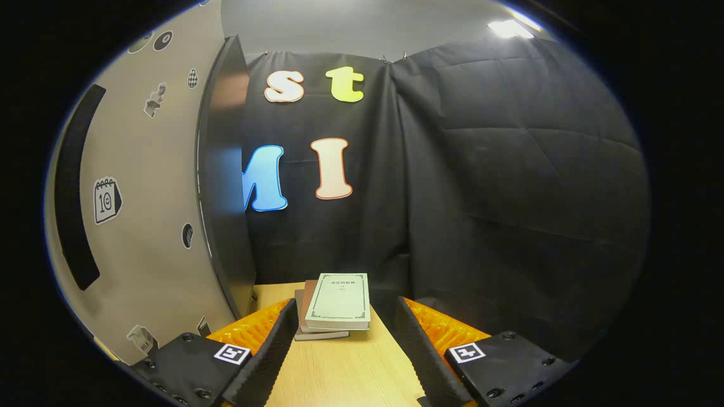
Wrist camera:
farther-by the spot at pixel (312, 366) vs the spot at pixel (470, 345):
27 centimeters.
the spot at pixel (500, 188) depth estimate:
64 centimeters.
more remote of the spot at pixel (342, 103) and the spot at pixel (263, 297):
The spot at pixel (342, 103).
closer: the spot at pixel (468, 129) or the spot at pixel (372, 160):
The spot at pixel (468, 129).
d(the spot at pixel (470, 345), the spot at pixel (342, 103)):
104 centimeters.
